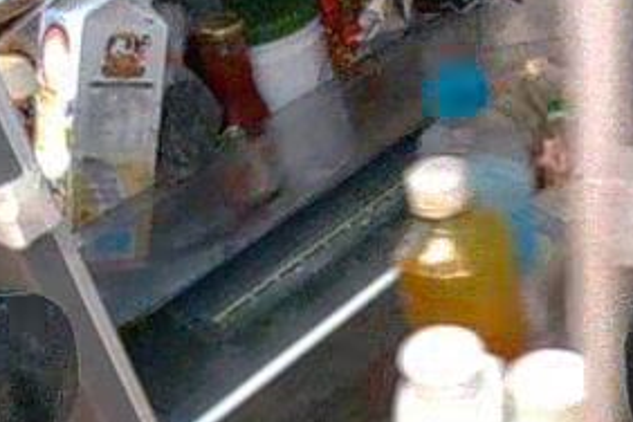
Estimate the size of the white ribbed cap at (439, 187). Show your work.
Physical span ≈ 3.2 cm
Opposite edges: (405, 187), (468, 187)
Apparent span = 468 − 405 = 63 px
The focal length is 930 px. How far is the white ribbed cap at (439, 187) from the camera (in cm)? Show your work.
Distance from the camera = focal length × physical span / apparent span = 930 × 3.2 / 63 = 47.2 cm
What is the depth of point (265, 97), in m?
0.770
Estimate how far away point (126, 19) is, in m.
0.642
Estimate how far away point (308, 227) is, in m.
0.823
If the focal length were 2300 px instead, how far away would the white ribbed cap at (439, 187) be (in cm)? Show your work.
Distance from the camera = focal length × physical span / apparent span = 2300 × 3.2 / 63 = 116.8 cm
